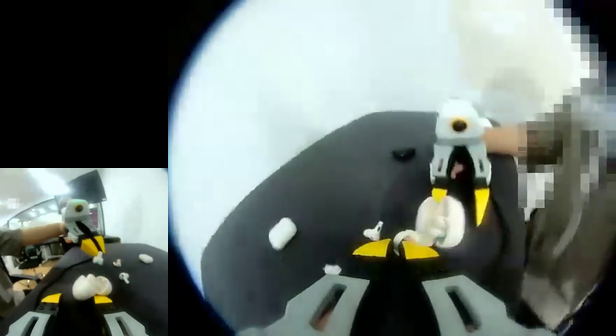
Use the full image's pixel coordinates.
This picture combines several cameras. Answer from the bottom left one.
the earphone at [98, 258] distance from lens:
15.5 centimetres
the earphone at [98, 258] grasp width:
1.8 centimetres
